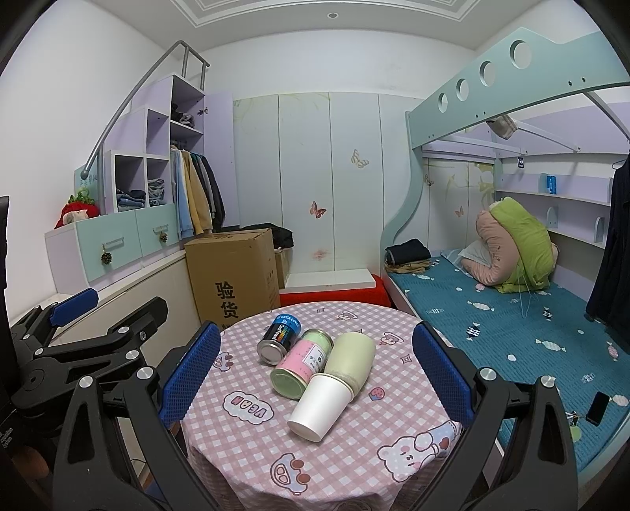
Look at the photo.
**The white paper cup at pixel column 320, row 407 is how far from the point at column 453, row 306?**
Approx. 44.2 inches.

**The point at column 313, row 291 is how far from the table at pixel column 244, row 444?**
Approx. 55.2 inches.

**The point at column 138, row 311 is how far from the pale green cup at pixel column 351, row 360?**
Approx. 12.7 inches.

**The point at column 178, row 276 is how far from the point at column 383, row 76?**
Approx. 83.6 inches.

**The point at column 343, row 377 is how far from the point at column 508, row 267?**
Approx. 55.1 inches.

**Estimate the distance from the camera to the point at column 138, row 311.**
Approx. 4.5 inches.

**Looking at this photo, what's the depth of the white paper cup at pixel column 320, row 407?**
Approx. 11.0 inches.

**Give the depth of the pale green cup at pixel column 351, row 360 relative to the camera.**
Approx. 14.1 inches.

